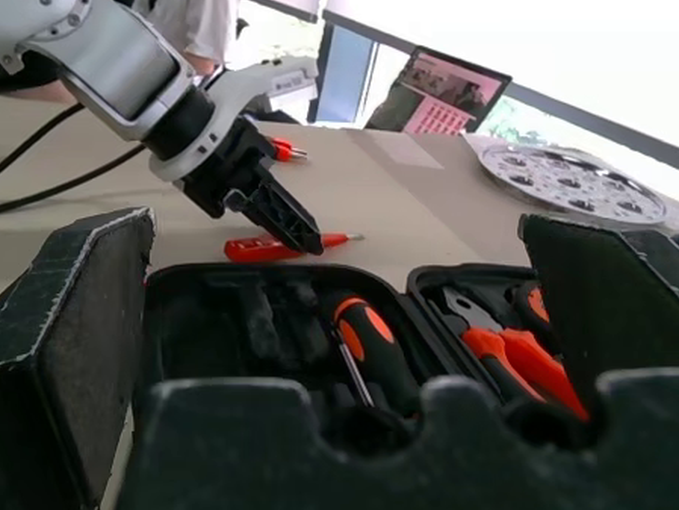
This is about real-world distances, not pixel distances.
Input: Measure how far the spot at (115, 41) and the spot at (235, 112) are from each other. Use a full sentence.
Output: The 3D distance between the spot at (115, 41) and the spot at (235, 112) comes to 0.074 meters.
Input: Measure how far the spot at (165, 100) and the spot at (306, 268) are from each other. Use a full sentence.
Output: The 3D distance between the spot at (165, 100) and the spot at (306, 268) comes to 0.121 meters.
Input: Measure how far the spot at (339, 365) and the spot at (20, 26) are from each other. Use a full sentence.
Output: The 3D distance between the spot at (339, 365) and the spot at (20, 26) comes to 0.224 meters.
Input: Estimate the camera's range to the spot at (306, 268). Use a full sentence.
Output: The estimated depth of the spot at (306, 268) from the camera is 0.341 meters.
